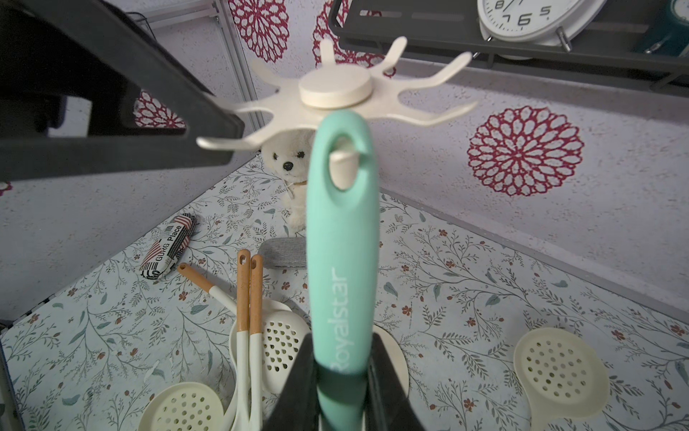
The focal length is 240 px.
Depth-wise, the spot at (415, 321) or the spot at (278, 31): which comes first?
The closer one is the spot at (415, 321).
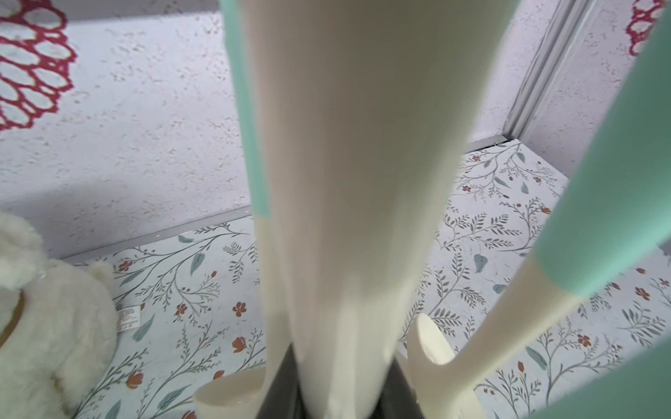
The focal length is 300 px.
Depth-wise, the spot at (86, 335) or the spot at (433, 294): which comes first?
The closer one is the spot at (86, 335).
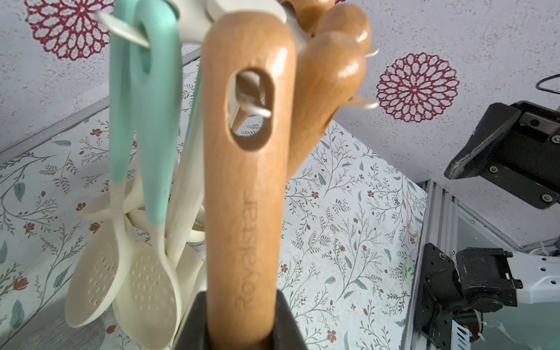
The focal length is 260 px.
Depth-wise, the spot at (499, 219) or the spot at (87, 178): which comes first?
The closer one is the spot at (87, 178).
